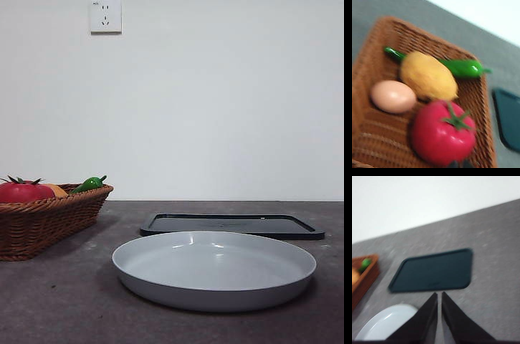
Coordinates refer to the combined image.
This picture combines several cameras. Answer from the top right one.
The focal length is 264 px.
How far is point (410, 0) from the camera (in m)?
0.65
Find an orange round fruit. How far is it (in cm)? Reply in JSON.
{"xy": [428, 75], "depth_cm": 37.3}
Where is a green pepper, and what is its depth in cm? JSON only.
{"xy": [461, 67], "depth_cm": 43.5}
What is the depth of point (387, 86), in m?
0.34
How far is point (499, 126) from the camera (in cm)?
48.8
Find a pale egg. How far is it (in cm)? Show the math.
Position in the image: (393, 96)
Edges: (370, 97), (416, 97)
Size in the image = 416 − 370 = 46 px
True size ≈ 5.8 cm
Depth = focal length × true size ÷ size in the image = 264 × 5.8 ÷ 46 = 33.3 cm
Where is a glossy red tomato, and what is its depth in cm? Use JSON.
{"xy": [442, 133], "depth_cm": 29.9}
